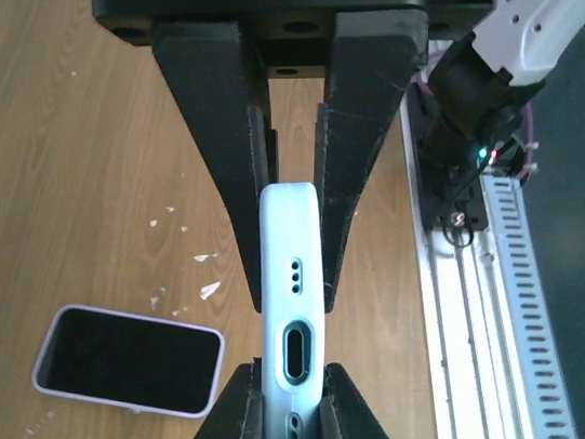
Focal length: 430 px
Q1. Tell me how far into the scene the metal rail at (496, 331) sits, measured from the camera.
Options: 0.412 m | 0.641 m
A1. 0.412 m

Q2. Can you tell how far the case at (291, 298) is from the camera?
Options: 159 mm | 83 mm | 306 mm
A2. 83 mm

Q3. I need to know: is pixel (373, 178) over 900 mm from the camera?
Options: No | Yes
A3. No

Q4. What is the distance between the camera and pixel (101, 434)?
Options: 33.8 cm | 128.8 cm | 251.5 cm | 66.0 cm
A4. 33.8 cm

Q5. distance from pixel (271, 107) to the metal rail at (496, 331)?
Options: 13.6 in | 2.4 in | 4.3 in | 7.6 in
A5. 13.6 in

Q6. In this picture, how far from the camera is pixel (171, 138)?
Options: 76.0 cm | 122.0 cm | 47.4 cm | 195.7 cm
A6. 47.4 cm

